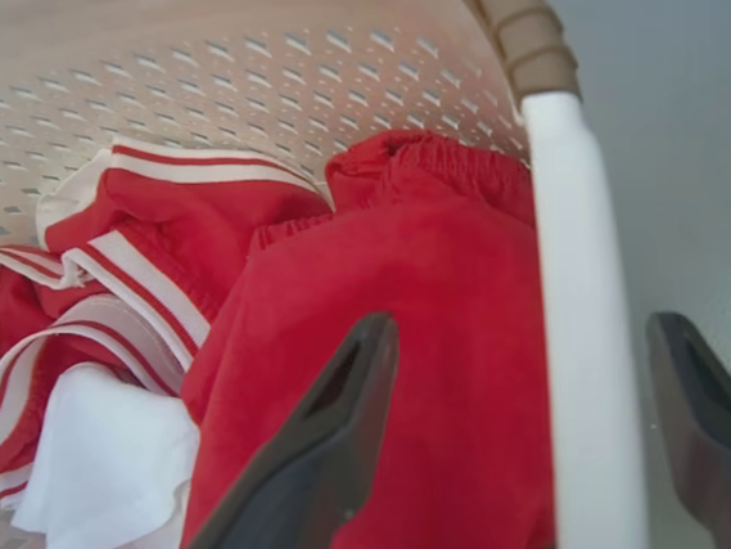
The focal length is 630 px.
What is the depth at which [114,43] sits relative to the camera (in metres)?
0.195

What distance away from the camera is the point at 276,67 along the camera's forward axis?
0.191m

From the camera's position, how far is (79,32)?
19.2 cm

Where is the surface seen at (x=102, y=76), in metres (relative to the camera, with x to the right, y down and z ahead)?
(-0.077, -0.060, 0.207)

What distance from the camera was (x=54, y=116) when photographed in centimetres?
22.1

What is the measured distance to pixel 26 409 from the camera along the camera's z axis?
23.5cm

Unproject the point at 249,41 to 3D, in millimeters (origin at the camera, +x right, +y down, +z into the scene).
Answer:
(-31, -65, 186)

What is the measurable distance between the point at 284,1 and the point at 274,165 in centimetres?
6.0

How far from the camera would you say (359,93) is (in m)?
0.184

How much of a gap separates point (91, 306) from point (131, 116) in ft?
0.214

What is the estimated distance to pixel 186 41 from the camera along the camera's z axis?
19.1cm

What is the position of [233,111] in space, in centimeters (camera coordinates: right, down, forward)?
(-4.0, -5.1, 20.9)

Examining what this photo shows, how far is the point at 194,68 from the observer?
0.200 metres

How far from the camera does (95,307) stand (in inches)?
9.12
